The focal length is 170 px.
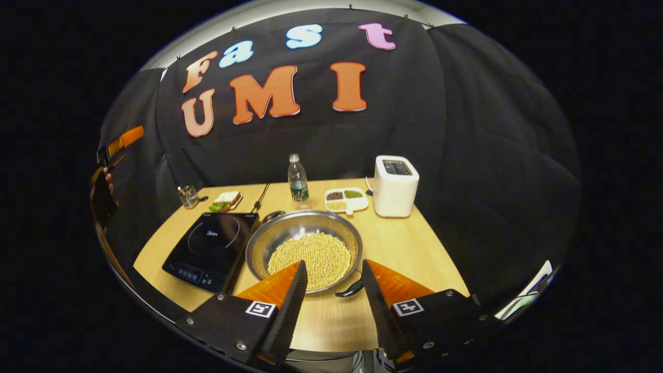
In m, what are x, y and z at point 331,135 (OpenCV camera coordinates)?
(-0.004, -0.305, 0.767)

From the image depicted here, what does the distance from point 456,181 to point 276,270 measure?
0.840 meters

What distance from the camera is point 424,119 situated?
2.207 feet

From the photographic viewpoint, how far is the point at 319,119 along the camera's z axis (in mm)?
725

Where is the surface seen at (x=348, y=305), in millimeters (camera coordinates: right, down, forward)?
(30, 250, 247)

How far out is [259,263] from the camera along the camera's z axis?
0.306m

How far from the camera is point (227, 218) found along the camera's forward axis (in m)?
0.456

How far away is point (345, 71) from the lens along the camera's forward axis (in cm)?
58.9

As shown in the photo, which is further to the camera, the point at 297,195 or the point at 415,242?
the point at 297,195

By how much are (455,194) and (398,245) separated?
53.5cm

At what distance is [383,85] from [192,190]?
1127 mm

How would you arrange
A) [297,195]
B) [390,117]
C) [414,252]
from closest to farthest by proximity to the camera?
[414,252]
[297,195]
[390,117]

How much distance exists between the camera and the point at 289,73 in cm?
57.3

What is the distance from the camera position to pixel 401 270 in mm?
315

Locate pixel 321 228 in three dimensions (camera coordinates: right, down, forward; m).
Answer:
(-0.029, 0.116, 0.436)

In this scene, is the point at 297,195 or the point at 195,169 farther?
the point at 195,169

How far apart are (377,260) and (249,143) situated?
2.636 ft

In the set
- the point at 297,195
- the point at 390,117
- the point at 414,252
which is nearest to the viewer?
the point at 414,252

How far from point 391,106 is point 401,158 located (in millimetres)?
340

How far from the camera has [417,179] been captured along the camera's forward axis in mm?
430

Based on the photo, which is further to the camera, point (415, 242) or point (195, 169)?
point (195, 169)

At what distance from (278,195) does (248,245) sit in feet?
1.374

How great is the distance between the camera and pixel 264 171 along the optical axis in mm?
841
